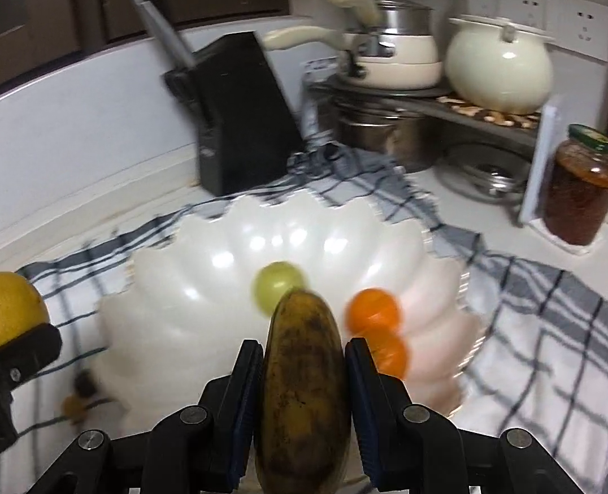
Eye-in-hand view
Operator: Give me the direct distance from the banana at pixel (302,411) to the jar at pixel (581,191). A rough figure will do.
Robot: 43 cm.
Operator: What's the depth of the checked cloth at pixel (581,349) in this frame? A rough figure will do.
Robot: 24 cm.
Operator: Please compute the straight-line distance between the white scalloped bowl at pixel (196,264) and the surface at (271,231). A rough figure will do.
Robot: 8 cm.
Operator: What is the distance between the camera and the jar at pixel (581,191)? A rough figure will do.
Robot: 32 cm.
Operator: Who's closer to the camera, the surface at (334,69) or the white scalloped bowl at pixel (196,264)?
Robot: The white scalloped bowl at pixel (196,264).
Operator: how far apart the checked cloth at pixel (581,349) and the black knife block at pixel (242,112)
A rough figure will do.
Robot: 48 cm.
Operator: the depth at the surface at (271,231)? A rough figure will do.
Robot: 35 cm.
